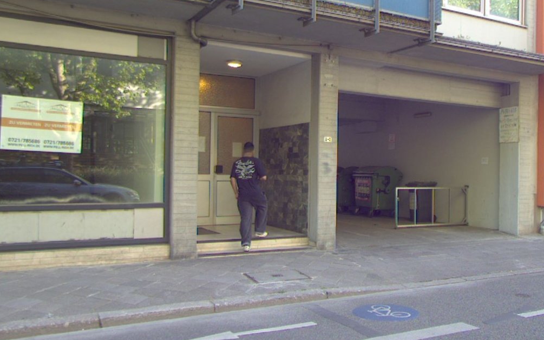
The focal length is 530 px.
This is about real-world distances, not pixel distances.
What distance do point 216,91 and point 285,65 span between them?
5.44 ft

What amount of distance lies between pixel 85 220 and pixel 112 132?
5.01 meters

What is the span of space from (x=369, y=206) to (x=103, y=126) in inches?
294

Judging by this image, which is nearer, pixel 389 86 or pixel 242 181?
pixel 242 181

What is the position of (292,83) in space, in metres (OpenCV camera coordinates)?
(0.40, -1.58, 10.17)

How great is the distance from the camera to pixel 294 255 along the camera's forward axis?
8593 millimetres

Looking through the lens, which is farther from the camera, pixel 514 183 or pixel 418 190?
pixel 418 190

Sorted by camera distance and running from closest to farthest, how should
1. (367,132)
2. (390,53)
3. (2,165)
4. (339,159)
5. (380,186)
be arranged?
(390,53)
(380,186)
(367,132)
(339,159)
(2,165)

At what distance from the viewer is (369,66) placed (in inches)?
416

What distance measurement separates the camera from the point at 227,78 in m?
11.3

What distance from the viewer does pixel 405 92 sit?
10.9 meters

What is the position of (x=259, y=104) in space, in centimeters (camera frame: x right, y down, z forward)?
(-25, -136, 1151)

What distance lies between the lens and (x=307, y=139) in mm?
9629

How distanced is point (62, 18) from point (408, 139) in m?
10.3

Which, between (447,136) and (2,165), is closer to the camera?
(447,136)

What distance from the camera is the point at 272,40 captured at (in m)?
9.02

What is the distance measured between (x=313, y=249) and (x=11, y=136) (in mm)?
4782

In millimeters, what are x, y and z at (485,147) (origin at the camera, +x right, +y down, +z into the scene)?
(5234, -529, 12624)

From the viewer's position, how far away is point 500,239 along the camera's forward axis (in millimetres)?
10595

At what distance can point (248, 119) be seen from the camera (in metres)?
11.6

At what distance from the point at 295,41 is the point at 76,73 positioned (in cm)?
394

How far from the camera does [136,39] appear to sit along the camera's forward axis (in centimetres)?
815

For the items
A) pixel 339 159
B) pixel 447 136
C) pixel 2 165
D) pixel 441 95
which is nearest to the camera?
pixel 441 95
